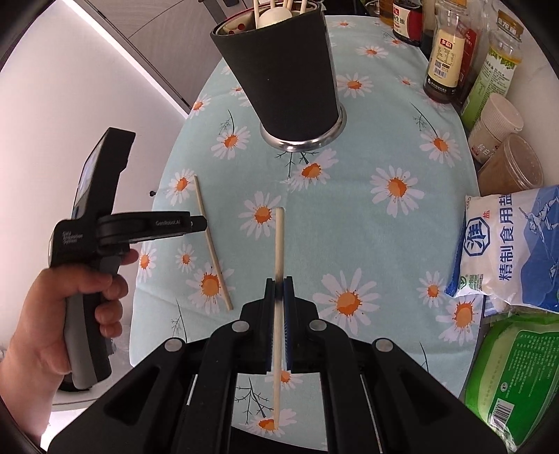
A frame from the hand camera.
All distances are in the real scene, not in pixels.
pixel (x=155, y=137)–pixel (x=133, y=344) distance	61 inches
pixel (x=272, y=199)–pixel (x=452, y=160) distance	9 inches
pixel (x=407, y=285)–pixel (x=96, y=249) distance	10 inches
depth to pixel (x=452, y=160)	7 inches
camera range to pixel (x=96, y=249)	4 inches
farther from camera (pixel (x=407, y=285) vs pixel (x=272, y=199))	Pixel (x=272, y=199)
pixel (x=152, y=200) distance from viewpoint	56 inches
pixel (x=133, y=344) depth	10 inches
